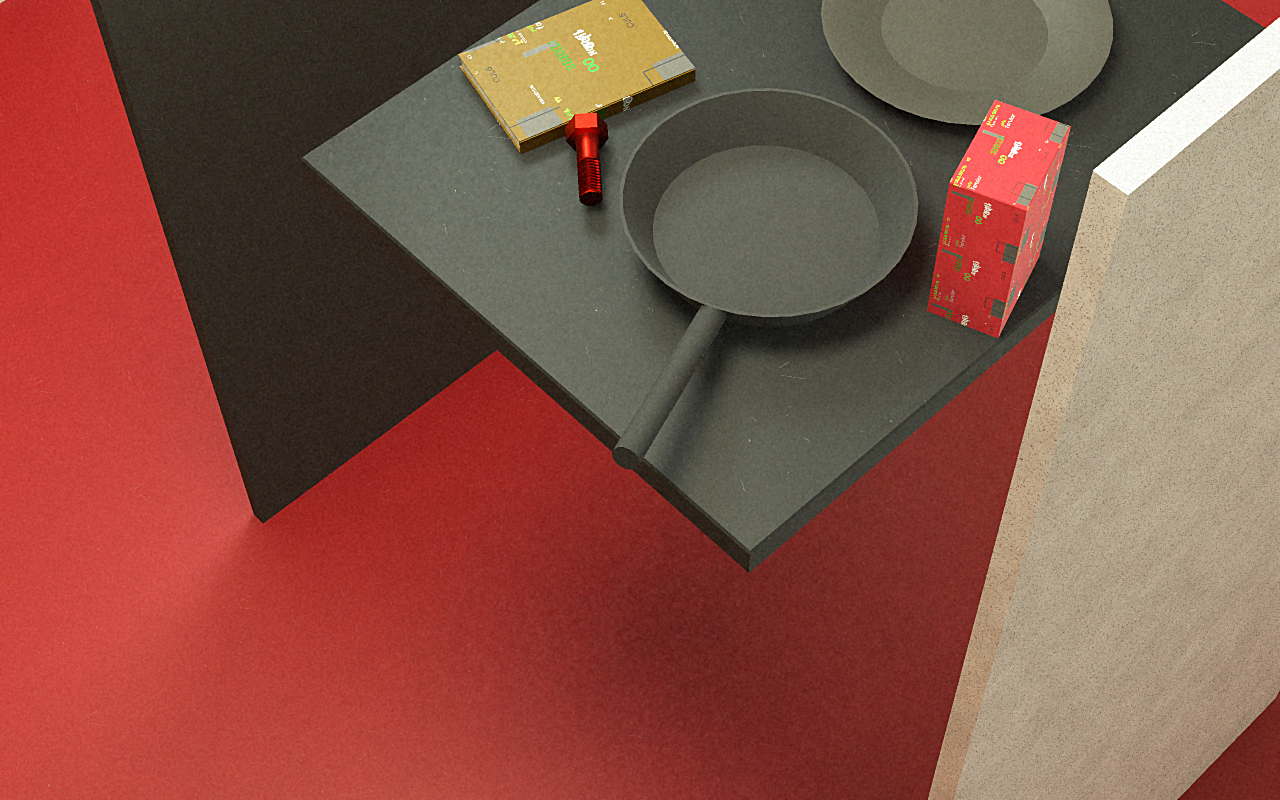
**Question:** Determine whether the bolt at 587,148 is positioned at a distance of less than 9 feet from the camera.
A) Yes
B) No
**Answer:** A)

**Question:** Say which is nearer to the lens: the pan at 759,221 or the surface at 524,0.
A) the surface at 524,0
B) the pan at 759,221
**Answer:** B)

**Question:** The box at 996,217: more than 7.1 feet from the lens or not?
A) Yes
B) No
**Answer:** B)

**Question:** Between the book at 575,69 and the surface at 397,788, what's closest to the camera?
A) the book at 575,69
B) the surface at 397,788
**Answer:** A)

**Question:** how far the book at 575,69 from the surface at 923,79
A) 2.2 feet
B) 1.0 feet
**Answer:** B)

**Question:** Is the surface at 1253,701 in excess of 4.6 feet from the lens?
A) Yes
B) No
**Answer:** A)

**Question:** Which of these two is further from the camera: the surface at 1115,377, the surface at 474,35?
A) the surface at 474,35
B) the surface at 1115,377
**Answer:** A)

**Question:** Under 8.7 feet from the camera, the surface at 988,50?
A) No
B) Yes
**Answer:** B)

